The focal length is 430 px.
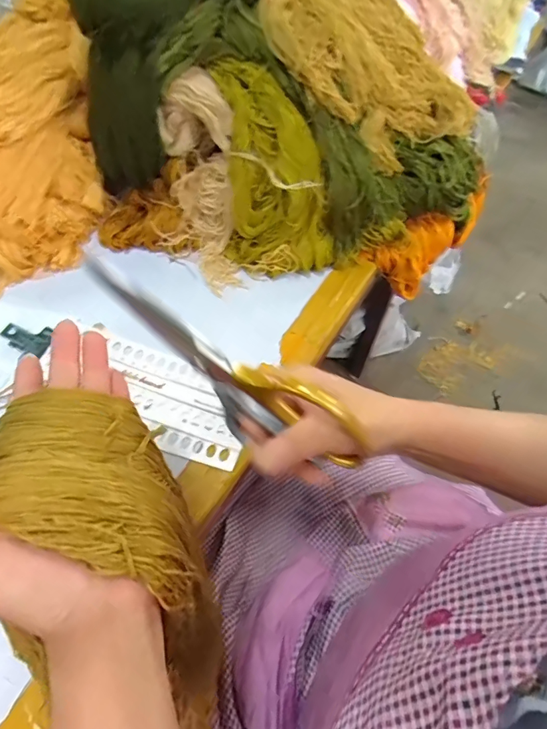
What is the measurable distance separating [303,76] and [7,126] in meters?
0.34

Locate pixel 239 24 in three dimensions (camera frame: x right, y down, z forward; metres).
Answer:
(-0.033, -0.333, 0.419)

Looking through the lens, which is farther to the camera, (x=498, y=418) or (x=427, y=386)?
(x=427, y=386)

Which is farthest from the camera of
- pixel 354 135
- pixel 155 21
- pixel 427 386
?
pixel 427 386

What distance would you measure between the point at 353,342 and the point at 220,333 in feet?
2.23

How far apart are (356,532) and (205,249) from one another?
0.38 metres

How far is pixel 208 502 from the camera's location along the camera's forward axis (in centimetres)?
38.3

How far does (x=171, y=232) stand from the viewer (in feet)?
1.74

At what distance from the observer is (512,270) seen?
4.703 feet

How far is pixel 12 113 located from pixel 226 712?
66.4cm

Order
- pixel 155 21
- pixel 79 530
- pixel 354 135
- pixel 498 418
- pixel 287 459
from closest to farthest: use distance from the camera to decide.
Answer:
pixel 79 530 < pixel 287 459 < pixel 498 418 < pixel 155 21 < pixel 354 135

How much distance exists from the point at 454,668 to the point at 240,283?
417mm

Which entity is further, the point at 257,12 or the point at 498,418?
the point at 257,12

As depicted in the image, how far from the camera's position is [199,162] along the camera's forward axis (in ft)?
1.66

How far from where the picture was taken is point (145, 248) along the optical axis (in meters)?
0.55

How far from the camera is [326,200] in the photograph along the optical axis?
0.47 m

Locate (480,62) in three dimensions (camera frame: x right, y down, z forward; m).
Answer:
(0.317, -0.462, 0.655)

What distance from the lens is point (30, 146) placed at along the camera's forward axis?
49.3 cm

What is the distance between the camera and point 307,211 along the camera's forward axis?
47.2 centimetres

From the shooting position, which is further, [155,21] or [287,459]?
[155,21]

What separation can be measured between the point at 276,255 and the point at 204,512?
11.43 inches

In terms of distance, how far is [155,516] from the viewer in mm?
242

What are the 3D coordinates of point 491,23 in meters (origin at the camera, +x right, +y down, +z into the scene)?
(0.331, -0.517, 0.650)
